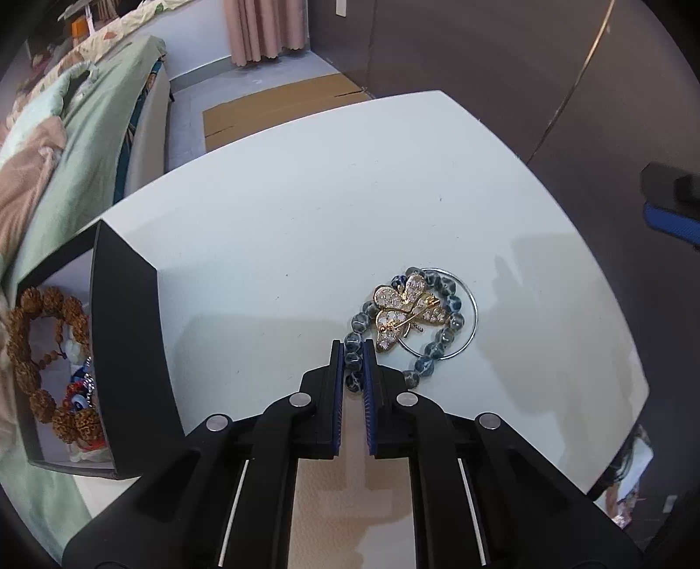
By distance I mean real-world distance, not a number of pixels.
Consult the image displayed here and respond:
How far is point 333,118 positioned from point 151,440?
0.247 m

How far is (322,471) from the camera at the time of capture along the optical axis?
0.350ft

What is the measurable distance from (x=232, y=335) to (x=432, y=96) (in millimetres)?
272

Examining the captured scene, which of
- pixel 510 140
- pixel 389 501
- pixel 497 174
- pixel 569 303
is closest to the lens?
pixel 389 501

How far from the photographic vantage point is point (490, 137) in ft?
0.641

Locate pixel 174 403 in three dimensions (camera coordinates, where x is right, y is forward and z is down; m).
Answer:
(-0.095, 0.111, 0.066)

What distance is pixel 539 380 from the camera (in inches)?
4.88

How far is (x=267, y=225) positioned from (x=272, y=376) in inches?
3.43

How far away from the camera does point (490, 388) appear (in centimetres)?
12.4

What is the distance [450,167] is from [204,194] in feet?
0.590

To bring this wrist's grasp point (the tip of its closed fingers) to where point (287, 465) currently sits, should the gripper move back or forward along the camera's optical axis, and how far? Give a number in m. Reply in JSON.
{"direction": "back", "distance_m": 0.080}

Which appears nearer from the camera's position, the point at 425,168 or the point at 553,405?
the point at 553,405

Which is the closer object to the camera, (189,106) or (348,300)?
(348,300)

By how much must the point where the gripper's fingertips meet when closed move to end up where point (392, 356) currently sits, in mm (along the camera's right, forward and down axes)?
(21, 0, 3)

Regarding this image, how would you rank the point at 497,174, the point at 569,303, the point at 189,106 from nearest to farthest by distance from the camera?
the point at 569,303, the point at 497,174, the point at 189,106

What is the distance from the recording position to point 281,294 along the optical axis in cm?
14.0

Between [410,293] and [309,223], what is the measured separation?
0.072 metres

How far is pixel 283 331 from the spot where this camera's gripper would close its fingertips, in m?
0.035

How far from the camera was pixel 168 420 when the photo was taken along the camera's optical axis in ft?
0.323

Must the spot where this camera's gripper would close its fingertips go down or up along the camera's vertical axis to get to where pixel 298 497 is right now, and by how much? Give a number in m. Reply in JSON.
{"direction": "down", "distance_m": 0.073}

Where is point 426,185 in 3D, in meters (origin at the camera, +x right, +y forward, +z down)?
(0.052, 0.170, -0.065)

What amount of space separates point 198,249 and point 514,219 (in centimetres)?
21.2

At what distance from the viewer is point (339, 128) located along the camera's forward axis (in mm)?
191

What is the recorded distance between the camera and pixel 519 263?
5.92 inches

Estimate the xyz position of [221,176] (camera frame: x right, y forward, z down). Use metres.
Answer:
(-0.094, 0.170, -0.076)

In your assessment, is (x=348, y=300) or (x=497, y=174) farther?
(x=497, y=174)

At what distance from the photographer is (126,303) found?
3.85 inches
